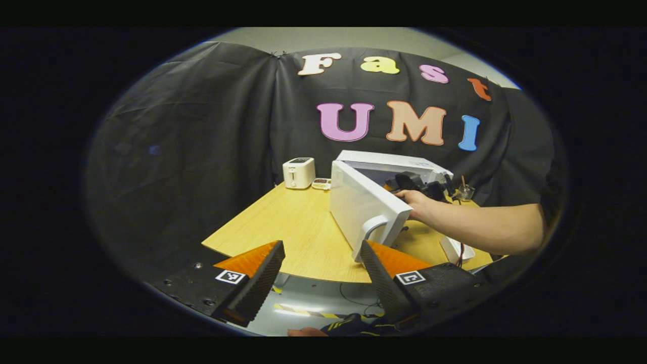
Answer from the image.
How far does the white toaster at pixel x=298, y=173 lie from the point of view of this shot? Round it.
Approximately 75 centimeters
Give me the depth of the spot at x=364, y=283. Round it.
Approximately 29 centimeters
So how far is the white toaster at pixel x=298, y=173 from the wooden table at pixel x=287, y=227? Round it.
Approximately 34 centimeters
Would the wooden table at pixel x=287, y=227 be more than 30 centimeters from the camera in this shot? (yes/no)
Yes
